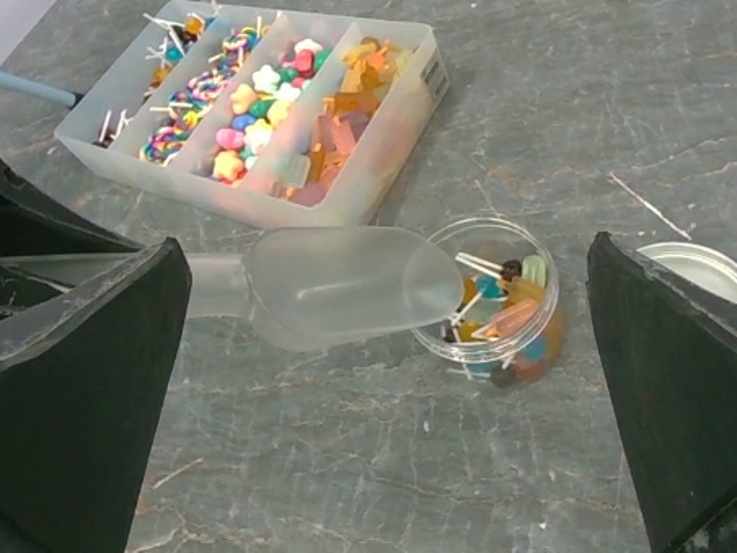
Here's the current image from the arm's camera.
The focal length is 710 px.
Measure the sideways offset of the small round jar at <509, 361> from the jaws.
[A] 64 mm to the left
[B] 64 mm to the right
[B] 64 mm to the right
Is the translucent scoop at <331, 286> on the gripper's right or left side?
[A] left
[B] right
[A] left
How far are the pincers' tips from the compartmented tray at <250, 201>?
[A] 349 mm
[B] 181 mm
[A] 349 mm
if the hand moves 44 mm straight ahead, does it still fall short of the translucent scoop at <331, 286>
[A] Yes
[B] No
[A] Yes
In the direction the gripper is pointing, how far off is the small round jar at <509, 361>?
[A] 79 mm
[B] 146 mm
[C] 43 mm
[A] 79 mm
